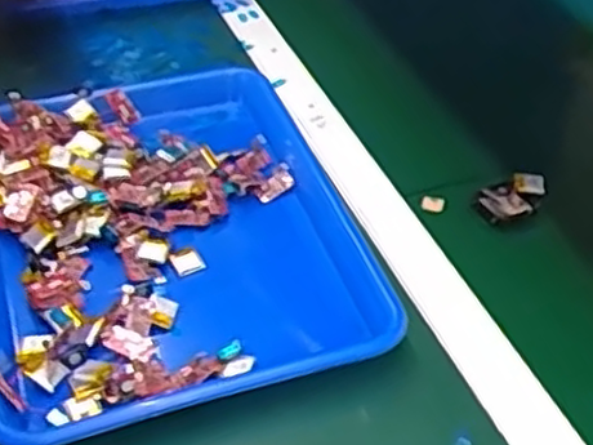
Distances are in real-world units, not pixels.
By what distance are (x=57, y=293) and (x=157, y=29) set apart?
0.335 meters

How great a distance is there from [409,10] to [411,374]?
113.4 cm

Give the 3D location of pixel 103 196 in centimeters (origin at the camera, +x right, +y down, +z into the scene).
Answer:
(-13.3, -1.8, 62.7)

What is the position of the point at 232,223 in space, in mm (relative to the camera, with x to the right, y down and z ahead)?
(-45, 1, 634)

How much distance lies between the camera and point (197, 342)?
1.791 feet

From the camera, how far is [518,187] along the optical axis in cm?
65.9

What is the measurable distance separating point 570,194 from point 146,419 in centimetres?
118.7

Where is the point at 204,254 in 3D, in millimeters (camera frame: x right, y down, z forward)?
(-62, 22, 604)

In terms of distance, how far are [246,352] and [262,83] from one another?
26.3 cm

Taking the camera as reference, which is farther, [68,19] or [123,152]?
[68,19]

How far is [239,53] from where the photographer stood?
0.796m

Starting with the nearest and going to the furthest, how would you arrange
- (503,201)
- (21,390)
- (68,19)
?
(21,390) < (503,201) < (68,19)

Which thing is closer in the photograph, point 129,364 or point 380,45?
point 129,364

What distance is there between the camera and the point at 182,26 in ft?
2.741

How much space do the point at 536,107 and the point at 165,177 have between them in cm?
97.3

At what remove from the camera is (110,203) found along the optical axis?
62.3 centimetres

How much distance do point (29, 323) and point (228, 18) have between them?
0.413 meters

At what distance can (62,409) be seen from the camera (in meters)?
0.514

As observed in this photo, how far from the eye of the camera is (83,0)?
2.773ft

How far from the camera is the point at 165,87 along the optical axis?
0.726 meters

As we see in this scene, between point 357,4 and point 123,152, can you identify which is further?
point 357,4

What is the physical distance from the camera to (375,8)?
158.8 cm

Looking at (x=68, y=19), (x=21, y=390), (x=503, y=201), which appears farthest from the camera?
(x=68, y=19)
